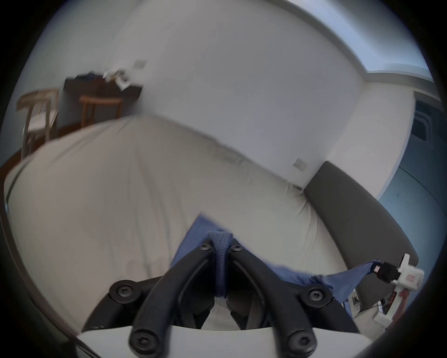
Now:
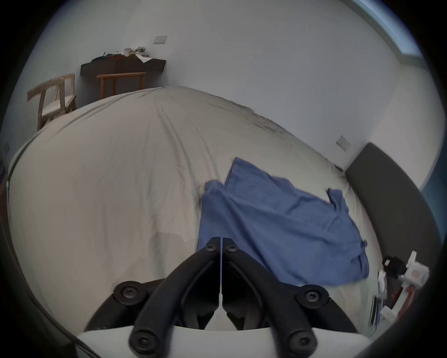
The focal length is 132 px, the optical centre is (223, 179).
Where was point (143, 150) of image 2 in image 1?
[129, 190]
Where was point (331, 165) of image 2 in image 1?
[288, 185]
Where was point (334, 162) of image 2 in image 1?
[292, 182]
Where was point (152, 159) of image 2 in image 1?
[137, 197]
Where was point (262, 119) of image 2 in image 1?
[224, 150]
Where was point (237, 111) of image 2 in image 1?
[202, 144]
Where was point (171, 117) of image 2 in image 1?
[147, 156]
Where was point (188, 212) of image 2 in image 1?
[165, 235]
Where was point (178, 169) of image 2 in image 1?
[156, 205]
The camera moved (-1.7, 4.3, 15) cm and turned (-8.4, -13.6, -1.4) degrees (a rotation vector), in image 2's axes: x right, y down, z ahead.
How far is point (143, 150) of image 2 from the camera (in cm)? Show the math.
Match in image 1: (129, 190)
Lens distortion: too large to triangulate
Depth ≈ 30.0 cm
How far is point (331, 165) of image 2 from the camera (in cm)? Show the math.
Match in image 1: (288, 185)
Lens distortion: too large to triangulate
Depth ≈ 101.5 cm
